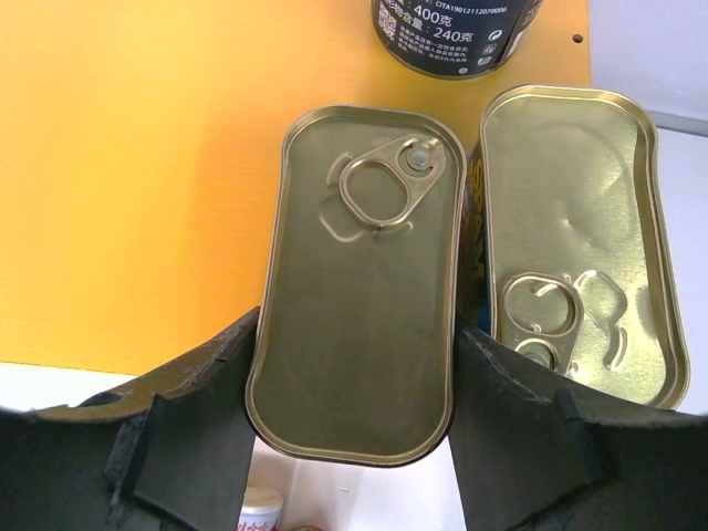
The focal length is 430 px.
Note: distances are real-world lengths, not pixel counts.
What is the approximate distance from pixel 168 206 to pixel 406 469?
417 millimetres

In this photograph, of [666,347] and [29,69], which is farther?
[29,69]

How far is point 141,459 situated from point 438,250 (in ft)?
0.27

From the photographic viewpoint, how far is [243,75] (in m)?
0.19

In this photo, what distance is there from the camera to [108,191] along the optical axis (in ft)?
0.58

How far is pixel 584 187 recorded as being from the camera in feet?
0.43

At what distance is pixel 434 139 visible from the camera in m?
0.12

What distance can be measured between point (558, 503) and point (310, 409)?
58mm

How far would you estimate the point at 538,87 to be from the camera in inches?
5.36

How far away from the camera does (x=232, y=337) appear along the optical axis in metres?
0.11

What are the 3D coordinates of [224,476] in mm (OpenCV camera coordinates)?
(-30, 48, 98)

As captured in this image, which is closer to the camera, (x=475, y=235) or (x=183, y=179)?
(x=475, y=235)

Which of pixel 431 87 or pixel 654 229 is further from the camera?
pixel 431 87

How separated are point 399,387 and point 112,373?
0.12 meters

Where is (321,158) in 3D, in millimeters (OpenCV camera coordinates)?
(-10, -30, 122)

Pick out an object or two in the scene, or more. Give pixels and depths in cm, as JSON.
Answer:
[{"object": "dark can", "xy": [456, 33], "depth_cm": 16.7}, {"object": "gold-lidded tin", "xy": [575, 288], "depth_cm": 12.3}]

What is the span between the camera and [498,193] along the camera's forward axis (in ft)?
0.43

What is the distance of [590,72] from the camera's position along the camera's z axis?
0.20 metres
